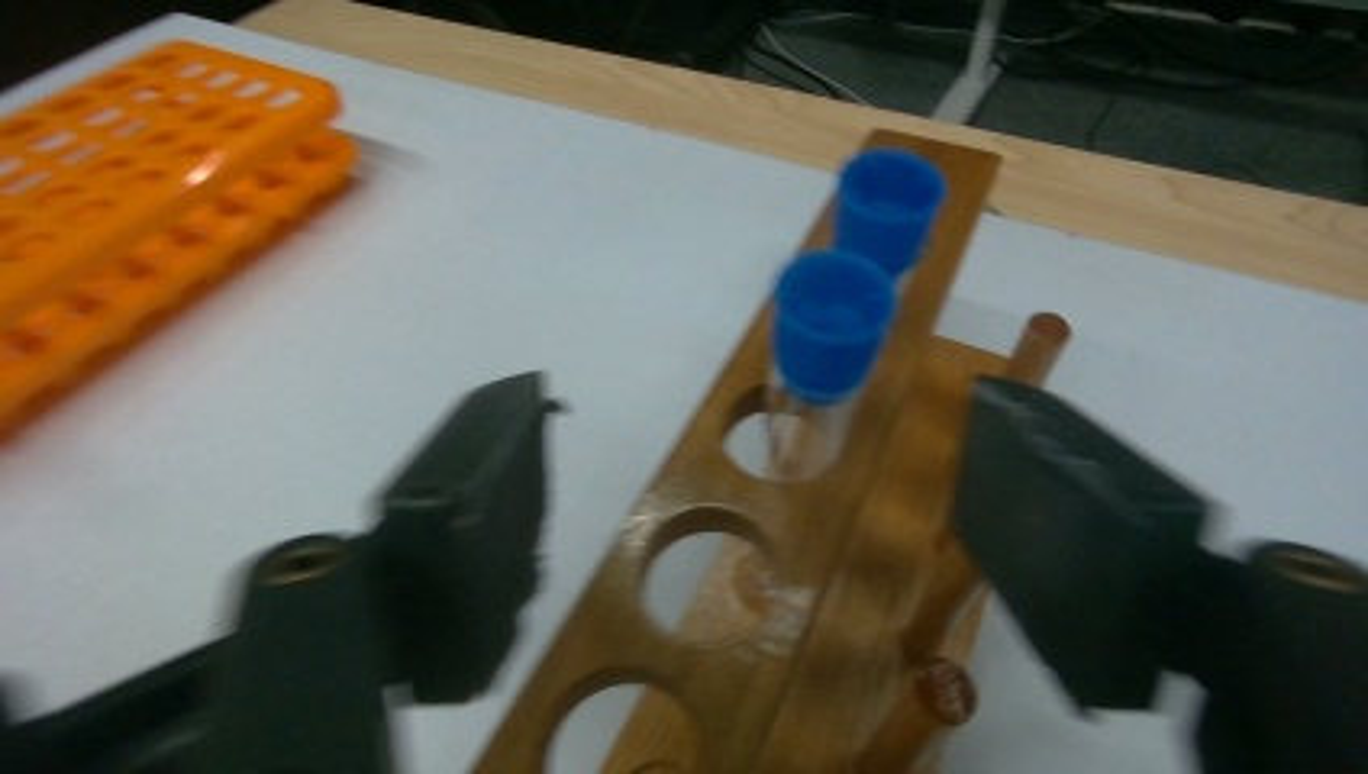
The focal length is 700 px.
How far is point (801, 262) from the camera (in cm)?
9.7
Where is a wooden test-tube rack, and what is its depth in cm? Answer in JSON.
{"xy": [853, 627], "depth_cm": 17.4}
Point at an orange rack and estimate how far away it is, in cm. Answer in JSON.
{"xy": [179, 156], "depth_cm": 28.5}
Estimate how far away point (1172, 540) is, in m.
0.06
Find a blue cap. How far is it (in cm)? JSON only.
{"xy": [834, 291], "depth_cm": 9.6}
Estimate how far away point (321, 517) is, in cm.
22.3
